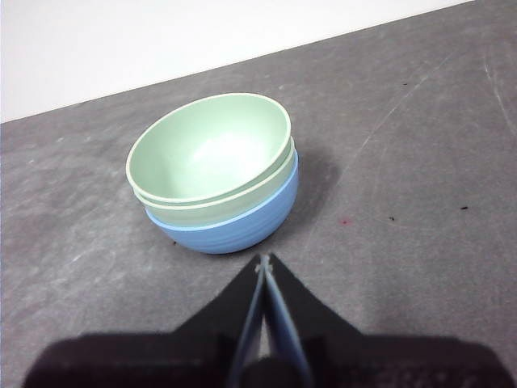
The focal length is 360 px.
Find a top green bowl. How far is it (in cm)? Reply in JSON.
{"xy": [216, 145], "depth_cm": 35.7}
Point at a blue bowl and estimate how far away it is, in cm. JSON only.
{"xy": [234, 234], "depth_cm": 26.7}
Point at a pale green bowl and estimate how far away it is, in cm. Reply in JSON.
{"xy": [205, 213], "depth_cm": 25.0}
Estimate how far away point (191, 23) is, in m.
0.710
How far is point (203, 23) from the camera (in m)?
0.708
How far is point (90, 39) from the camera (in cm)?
74.4
